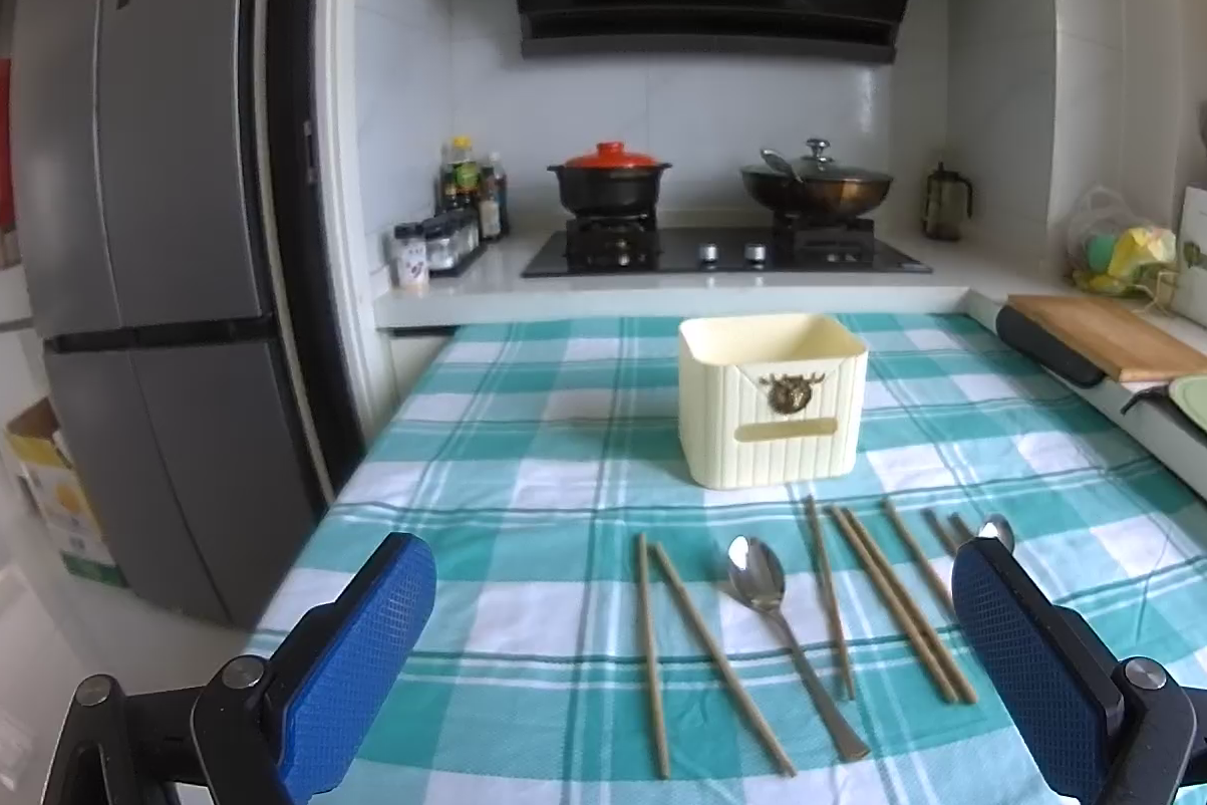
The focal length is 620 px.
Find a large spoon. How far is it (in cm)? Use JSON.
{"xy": [753, 566], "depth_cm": 43.9}
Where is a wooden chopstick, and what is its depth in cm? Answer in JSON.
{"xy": [692, 616], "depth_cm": 41.3}
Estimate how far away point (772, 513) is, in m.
0.53
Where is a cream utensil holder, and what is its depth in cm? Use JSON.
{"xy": [771, 389], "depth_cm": 53.1}
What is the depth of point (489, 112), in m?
1.38
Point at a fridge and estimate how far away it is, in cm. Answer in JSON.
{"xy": [213, 421], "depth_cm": 93.8}
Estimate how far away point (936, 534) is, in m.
0.49
